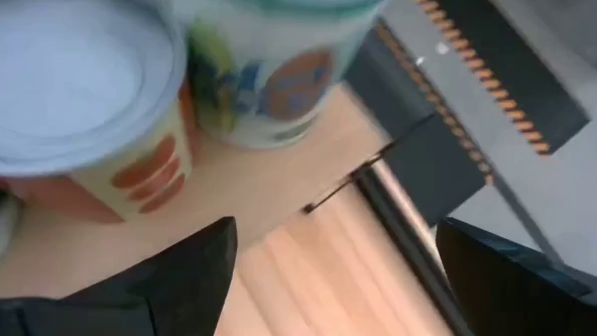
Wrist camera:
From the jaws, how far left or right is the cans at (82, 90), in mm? Left 72mm.
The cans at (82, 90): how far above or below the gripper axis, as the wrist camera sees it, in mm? Up 46mm.
